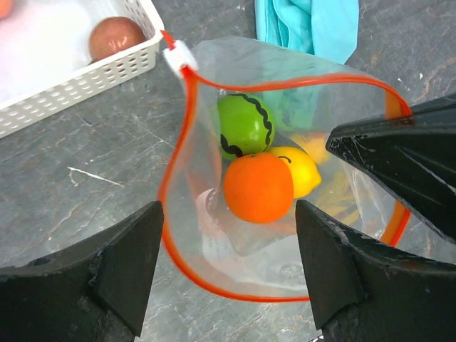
1. Which is closer, the yellow fruit near (306, 177) or the white basket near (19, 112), to the gripper fingertips?
The yellow fruit.
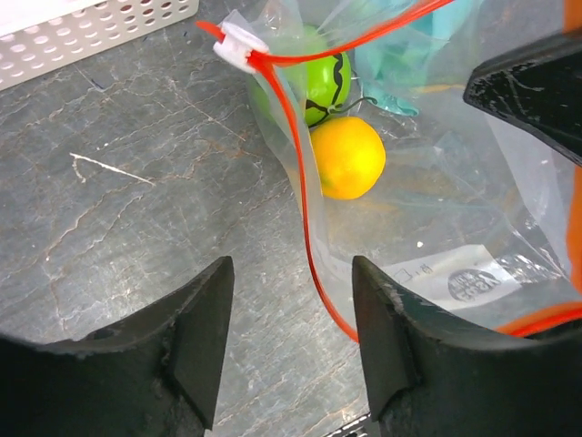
2. Which is closer, the white basket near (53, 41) or the yellow fruit, to the gripper fingertips?
The yellow fruit.
